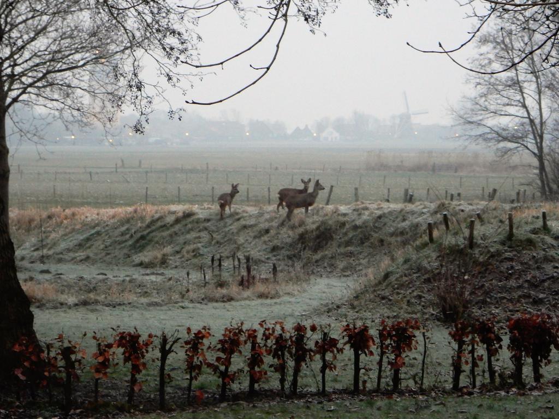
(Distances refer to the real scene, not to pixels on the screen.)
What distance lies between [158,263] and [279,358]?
3732 cm

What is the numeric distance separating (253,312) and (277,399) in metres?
13.3

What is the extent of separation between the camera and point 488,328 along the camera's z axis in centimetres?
1834

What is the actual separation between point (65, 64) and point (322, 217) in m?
16.4

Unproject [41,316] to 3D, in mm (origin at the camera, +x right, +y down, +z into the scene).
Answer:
(-5269, 2360, 29391)

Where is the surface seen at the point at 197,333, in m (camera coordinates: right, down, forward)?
(-1.04, 1.57, 16.83)

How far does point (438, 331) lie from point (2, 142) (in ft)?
62.1

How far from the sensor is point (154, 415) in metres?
15.7

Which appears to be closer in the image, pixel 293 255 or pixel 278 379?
pixel 278 379

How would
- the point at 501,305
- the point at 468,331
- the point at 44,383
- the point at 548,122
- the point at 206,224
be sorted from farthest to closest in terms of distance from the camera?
the point at 548,122 → the point at 206,224 → the point at 501,305 → the point at 468,331 → the point at 44,383

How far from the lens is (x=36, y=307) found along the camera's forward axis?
3192 centimetres

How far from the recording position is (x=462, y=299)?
27.6m

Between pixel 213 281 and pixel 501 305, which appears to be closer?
pixel 501 305

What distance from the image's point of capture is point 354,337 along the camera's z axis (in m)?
17.6

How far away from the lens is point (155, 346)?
18047 millimetres

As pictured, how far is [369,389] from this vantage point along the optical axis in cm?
1842

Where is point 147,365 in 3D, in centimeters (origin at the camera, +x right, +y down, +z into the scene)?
(-200, 235, 2003)

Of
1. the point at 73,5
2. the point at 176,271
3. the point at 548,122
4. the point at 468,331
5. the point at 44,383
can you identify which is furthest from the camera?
the point at 548,122

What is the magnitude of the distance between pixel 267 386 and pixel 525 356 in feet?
11.9

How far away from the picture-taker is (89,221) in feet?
224

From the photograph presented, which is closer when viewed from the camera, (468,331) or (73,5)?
(468,331)

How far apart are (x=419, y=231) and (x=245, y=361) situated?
2944 cm

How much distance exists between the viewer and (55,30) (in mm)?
42750
